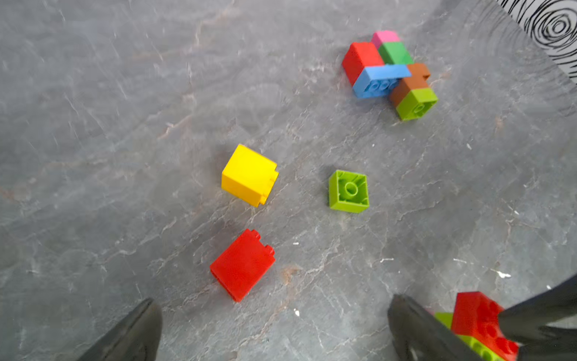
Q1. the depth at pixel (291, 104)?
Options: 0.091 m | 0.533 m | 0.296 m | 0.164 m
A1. 0.296 m

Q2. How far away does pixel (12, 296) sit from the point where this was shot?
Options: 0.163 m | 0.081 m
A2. 0.163 m

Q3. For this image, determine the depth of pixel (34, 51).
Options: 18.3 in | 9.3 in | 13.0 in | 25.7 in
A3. 9.3 in

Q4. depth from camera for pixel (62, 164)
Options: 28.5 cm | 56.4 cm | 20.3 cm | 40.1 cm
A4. 20.3 cm

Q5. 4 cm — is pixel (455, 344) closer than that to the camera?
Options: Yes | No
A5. No

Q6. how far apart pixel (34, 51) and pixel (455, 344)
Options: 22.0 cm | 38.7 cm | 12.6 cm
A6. 38.7 cm

